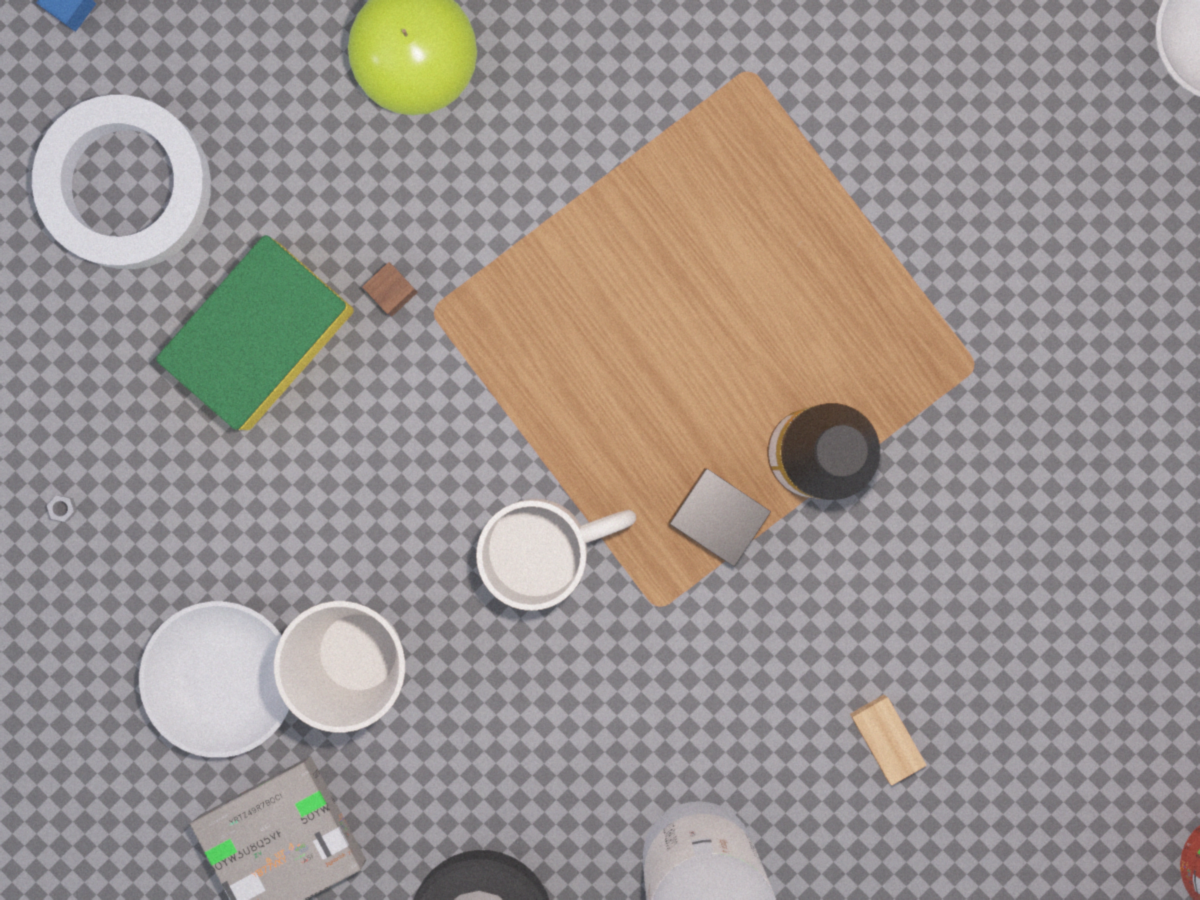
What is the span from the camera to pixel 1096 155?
1.123 m

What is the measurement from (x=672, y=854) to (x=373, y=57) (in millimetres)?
532

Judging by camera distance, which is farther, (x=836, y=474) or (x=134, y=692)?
(x=134, y=692)

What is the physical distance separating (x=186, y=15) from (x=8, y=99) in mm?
134

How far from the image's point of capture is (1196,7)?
111.9cm

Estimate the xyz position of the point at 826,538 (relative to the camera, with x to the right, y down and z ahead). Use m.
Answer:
(0.154, 0.060, 1.120)

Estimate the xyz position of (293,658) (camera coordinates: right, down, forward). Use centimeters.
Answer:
(-19.7, 13.4, 106.1)

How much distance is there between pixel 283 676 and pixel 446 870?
0.564 feet

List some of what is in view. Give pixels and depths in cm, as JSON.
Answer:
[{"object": "block", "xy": [888, 739], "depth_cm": 110.4}]

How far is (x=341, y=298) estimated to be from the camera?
110.0 cm

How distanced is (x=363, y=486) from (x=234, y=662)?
147 mm

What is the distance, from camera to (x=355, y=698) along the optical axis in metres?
1.096

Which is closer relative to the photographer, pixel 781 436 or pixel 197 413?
pixel 781 436

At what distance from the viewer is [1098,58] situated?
112.3cm

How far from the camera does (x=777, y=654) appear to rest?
112.0cm

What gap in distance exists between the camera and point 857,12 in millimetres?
1123

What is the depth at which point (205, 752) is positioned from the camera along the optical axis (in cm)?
109.6
